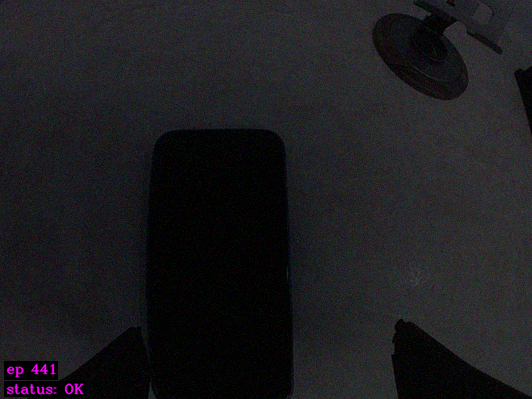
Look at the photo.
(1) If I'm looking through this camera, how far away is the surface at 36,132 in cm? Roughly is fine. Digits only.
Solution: 15
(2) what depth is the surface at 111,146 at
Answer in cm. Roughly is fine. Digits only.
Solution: 16
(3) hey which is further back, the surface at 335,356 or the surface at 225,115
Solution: surface at 225,115
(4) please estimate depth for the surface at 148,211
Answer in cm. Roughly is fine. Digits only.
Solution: 14
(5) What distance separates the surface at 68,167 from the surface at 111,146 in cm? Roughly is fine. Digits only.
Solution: 3
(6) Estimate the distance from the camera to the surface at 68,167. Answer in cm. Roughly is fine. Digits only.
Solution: 15
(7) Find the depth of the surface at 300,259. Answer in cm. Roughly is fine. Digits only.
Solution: 15
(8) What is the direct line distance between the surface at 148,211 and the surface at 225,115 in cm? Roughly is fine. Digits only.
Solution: 7
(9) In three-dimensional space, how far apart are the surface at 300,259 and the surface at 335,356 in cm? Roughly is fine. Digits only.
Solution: 6
